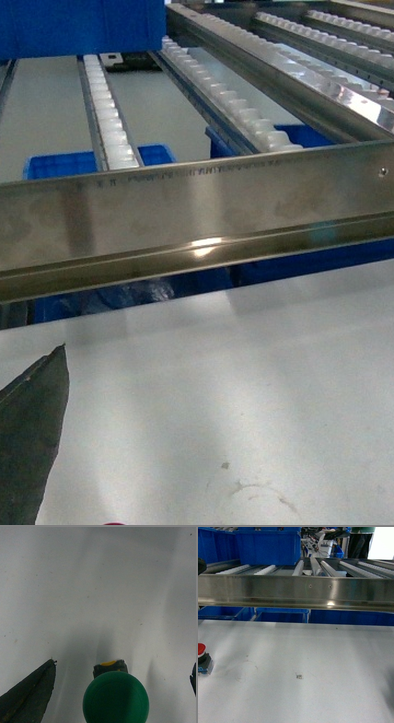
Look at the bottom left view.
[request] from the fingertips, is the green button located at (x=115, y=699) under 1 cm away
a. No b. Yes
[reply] a
